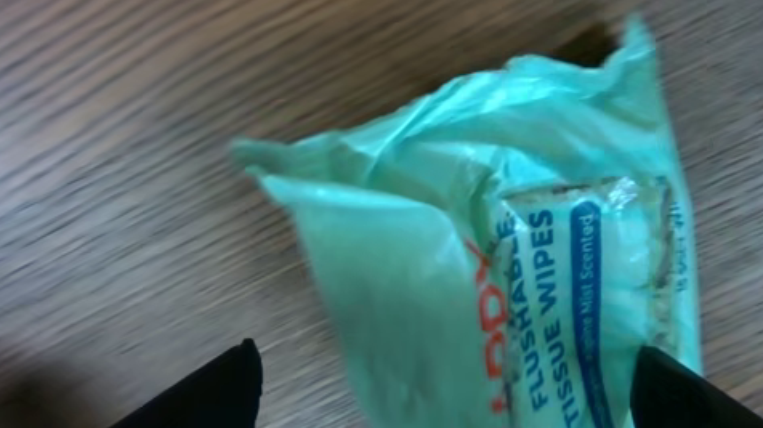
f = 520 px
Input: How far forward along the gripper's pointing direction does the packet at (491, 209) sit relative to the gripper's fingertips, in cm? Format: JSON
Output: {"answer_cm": 1.2}
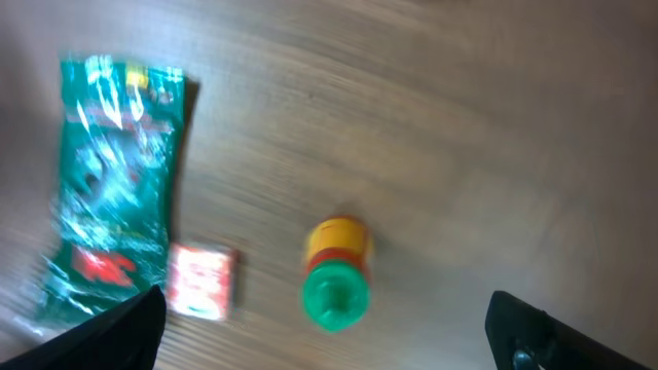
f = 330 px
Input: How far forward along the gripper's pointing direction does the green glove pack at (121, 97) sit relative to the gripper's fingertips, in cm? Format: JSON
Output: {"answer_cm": 26.7}
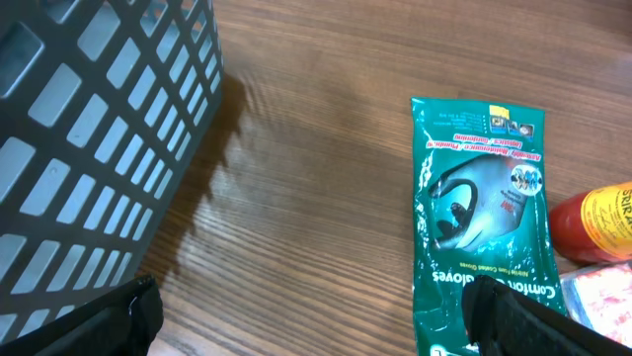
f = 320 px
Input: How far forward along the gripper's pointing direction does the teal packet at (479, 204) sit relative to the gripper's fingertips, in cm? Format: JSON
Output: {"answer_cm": 18.9}
